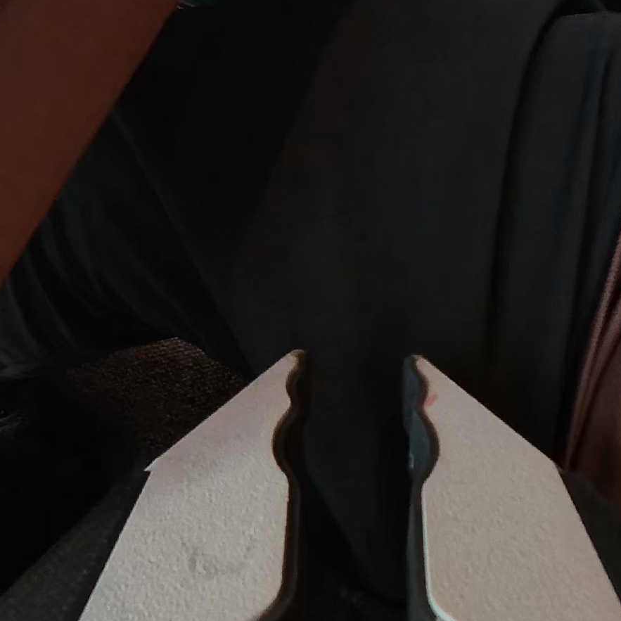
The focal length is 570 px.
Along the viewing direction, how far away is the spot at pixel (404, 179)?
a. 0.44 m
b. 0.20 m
b
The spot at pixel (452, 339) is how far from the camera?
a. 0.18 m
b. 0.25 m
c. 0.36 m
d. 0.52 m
a
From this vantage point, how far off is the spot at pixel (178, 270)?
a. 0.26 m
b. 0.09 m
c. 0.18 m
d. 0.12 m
a
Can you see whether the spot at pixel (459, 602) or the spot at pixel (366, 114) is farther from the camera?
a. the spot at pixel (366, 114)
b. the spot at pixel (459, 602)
a
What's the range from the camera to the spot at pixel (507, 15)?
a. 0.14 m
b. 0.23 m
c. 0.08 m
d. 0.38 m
b
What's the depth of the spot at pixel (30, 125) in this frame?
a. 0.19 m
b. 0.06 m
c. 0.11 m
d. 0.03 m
c
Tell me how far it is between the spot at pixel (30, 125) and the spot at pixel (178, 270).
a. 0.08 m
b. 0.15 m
b
